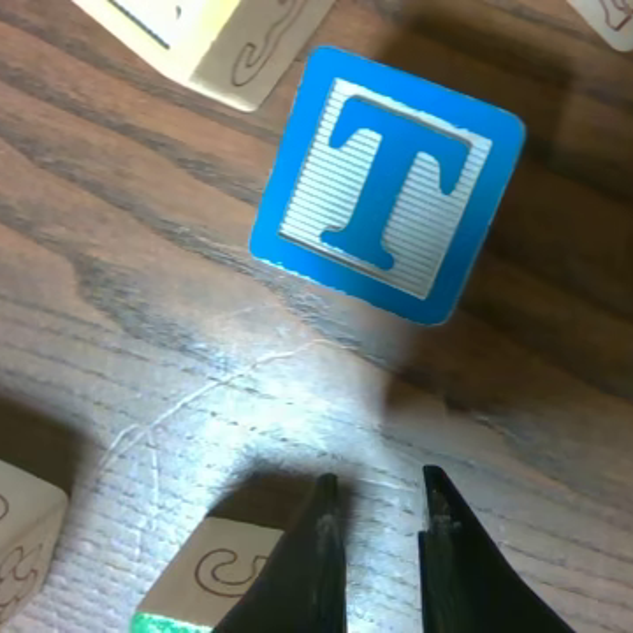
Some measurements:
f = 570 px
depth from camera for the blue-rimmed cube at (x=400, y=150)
Looks like 7.5 centimeters.

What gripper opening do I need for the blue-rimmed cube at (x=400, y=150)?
It measures about 3.0 centimeters.

